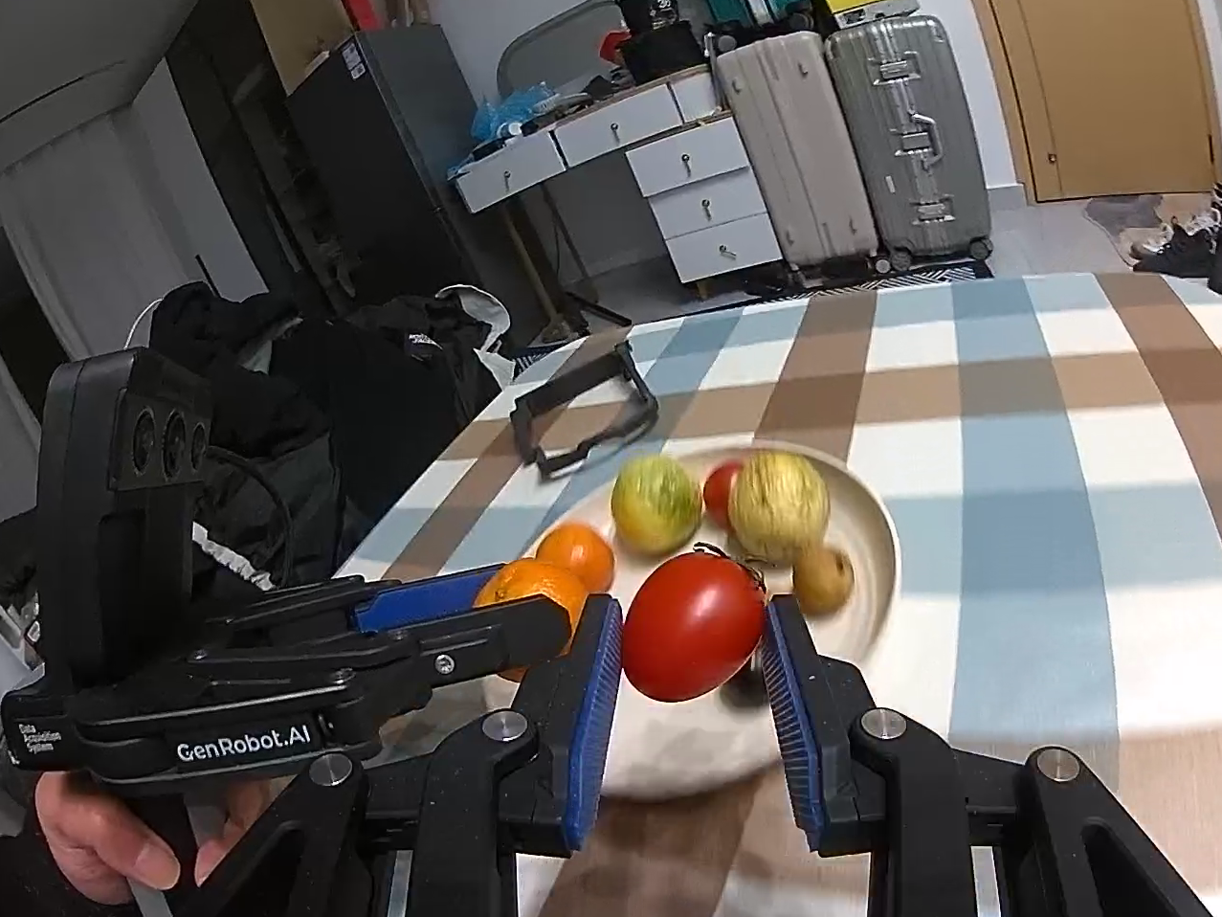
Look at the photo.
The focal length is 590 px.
**Please check if the red tomato at x=697, y=615's width goes beyond 6 cm.**
nope

**4.3 cm: is the brown fruit at x=824, y=571 wider than that?**
nope

**the depth at the brown fruit at x=824, y=571 (centimeters)?**
22.8 cm

**Of the green-yellow fruit at x=654, y=503 and the red tomato at x=697, y=615, which is a longer way from the camera?**
the green-yellow fruit

**In this picture, how far from the camera is the plate at x=697, y=745 (centimeters)?**
21.1 cm

